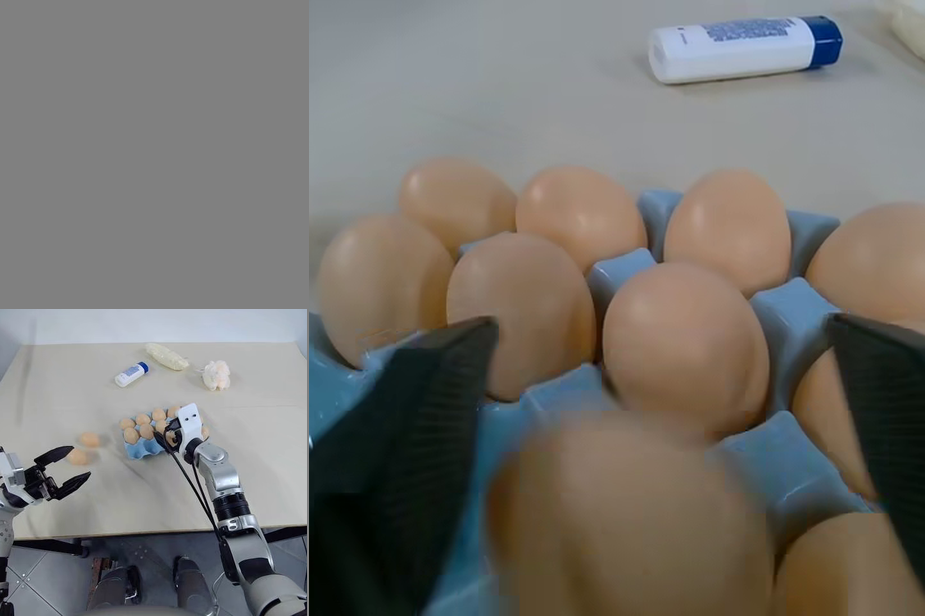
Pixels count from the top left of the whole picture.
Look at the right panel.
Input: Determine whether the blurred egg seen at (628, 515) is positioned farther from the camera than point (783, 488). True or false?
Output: False
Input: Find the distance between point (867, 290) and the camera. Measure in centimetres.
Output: 13.9 centimetres
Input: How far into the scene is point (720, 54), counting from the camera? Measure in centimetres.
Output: 28.0 centimetres
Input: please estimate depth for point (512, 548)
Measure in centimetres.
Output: 7.9 centimetres
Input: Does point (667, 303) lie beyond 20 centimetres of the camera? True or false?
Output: False
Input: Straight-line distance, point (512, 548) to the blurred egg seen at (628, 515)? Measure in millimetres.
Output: 19 millimetres
